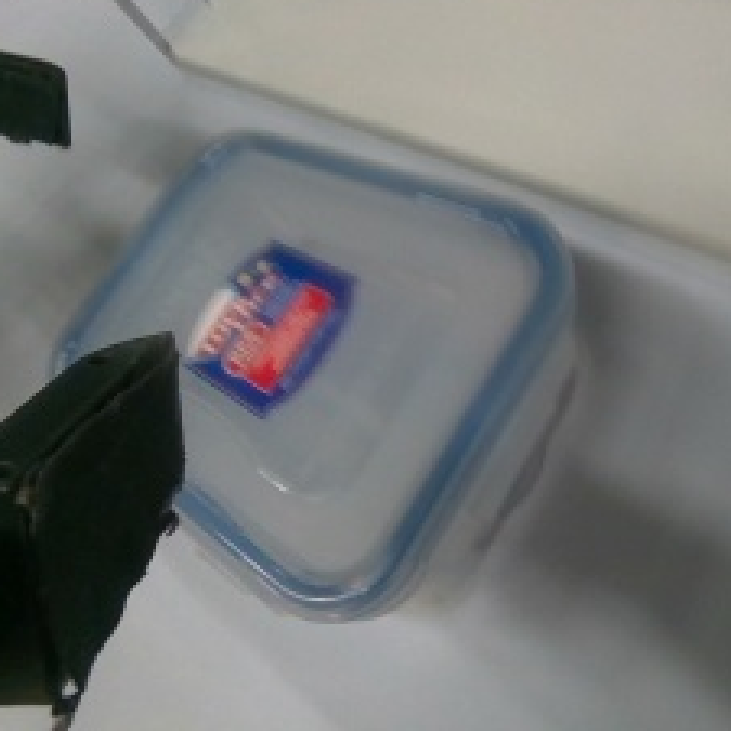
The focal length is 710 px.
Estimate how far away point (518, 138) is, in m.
0.204
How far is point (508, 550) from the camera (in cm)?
16.7
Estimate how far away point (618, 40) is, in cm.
20.3
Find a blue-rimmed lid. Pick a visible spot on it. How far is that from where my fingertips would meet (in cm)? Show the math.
Where the fingertips would meet: pixel (454, 381), depth: about 11.2 cm
Blue-rimmed lid: pixel (359, 290), depth: about 15.3 cm
Forward = object depth - fingertip depth = 15.3 - 11.2 = 4.1 cm
Right of the fingertips: about -1.7 cm
Down from the fingertips: about -1.7 cm
Straight-line distance = sqrt(forward^2 + right^2 + down^2) = sqrt(4.1^2 + (-1.7)^2 + (-1.7)^2) = 4.8 cm
